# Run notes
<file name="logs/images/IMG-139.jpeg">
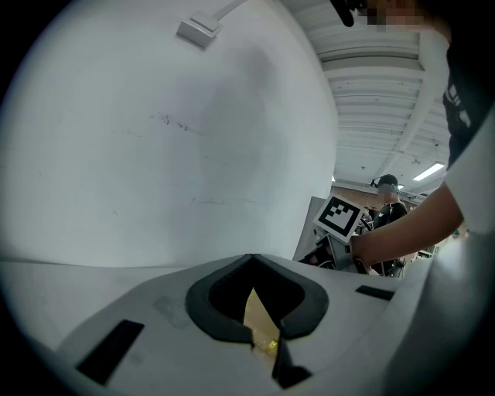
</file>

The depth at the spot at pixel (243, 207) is thirty-seven centimetres.
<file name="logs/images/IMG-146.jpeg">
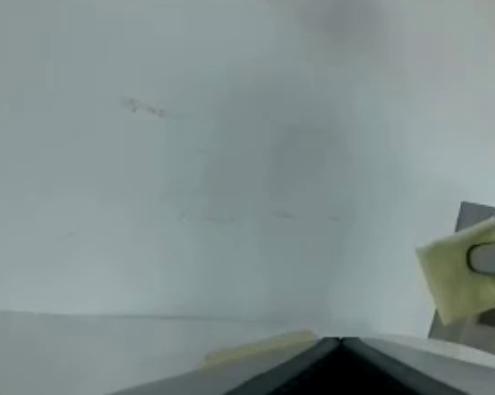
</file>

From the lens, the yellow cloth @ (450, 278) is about eighteen centimetres away.
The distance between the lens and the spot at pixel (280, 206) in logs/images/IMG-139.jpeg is fifty-four centimetres.
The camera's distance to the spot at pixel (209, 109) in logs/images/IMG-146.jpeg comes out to forty-three centimetres.
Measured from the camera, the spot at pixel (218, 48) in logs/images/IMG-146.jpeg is forty-two centimetres away.
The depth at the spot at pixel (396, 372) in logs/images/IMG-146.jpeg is six centimetres.
